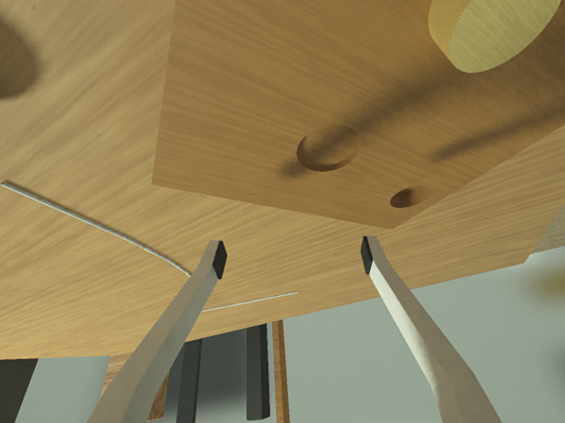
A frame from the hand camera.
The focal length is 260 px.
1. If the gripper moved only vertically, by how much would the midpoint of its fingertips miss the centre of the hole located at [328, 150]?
about 37 millimeters
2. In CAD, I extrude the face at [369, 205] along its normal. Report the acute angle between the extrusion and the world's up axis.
about 0°
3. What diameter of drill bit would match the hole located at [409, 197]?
about 30 millimeters
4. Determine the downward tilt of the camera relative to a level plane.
about 31°
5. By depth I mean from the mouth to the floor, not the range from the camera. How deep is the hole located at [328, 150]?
about 5 millimeters
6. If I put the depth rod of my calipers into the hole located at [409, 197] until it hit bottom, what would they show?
about 14 millimeters
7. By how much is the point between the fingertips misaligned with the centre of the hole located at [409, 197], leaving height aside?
about 98 millimeters
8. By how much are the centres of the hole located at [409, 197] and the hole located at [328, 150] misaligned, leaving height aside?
about 90 millimeters
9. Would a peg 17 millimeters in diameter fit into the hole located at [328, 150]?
yes
